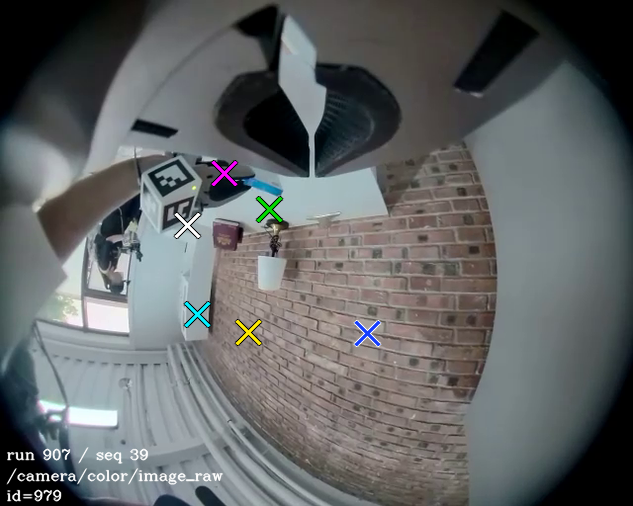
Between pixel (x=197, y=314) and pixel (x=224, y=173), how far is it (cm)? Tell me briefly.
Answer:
The real-world distance between pixel (x=224, y=173) and pixel (x=197, y=314) is approximately 175.0 cm.
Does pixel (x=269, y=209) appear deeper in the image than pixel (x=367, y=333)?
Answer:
yes
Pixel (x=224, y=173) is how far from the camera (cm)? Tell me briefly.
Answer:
In this image, the depth of pixel (x=224, y=173) is roughly 21.6 cm.
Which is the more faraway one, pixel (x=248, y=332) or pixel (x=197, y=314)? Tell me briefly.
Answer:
Ranking pixel (x=248, y=332) and pixel (x=197, y=314) by depth, the farther comes out as pixel (x=197, y=314).
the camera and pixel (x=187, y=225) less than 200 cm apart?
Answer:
yes
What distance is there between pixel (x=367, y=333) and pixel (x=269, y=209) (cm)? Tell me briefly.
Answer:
Taking depth into account, pixel (x=367, y=333) and pixel (x=269, y=209) are 69.2 cm apart.
